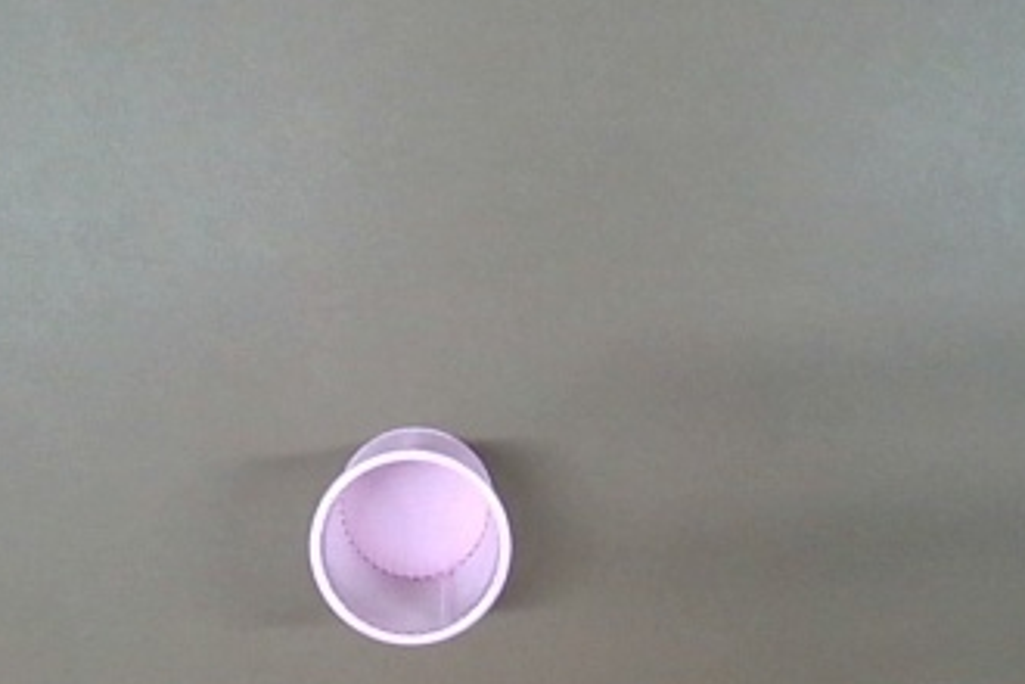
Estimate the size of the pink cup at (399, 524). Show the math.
Real size ≈ 9.5 cm
Endpoints: (362, 448), (453, 631)
Size in the image = √((453 − 362)² + (631 − 448)²) = 204 px
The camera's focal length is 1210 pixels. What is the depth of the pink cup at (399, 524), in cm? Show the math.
Depth = focal length × real size ÷ size in the image = 1210 × 9.5 ÷ 204 = 56.3 cm
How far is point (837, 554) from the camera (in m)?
0.645
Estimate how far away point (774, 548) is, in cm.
64.4
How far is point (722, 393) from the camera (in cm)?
62.9
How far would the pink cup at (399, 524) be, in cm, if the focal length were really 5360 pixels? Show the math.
Depth = focal length × real size ÷ size in the image = 5360 × 9.5 ÷ 204 = 249.6 cm
